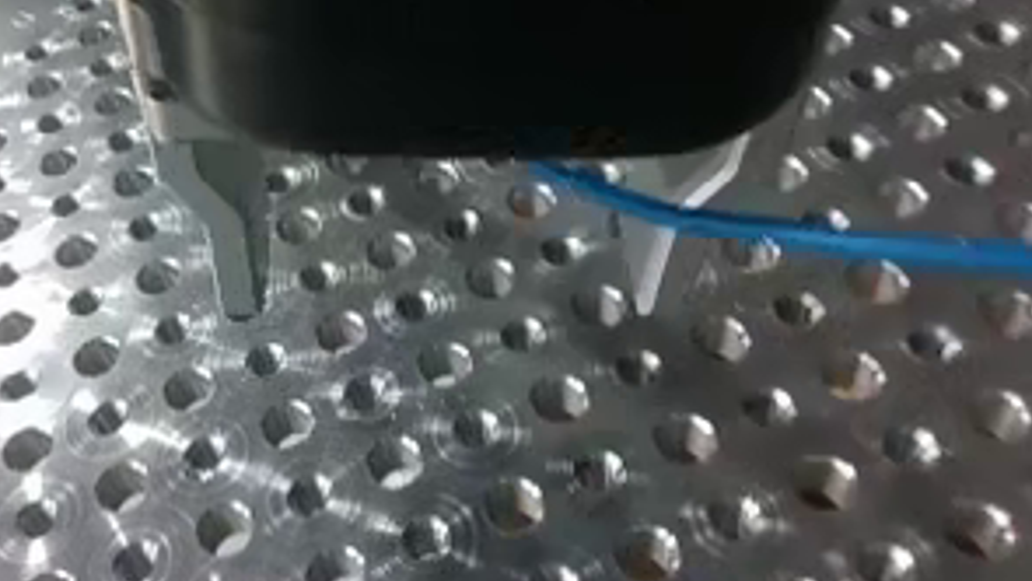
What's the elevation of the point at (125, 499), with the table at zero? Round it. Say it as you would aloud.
zero centimetres
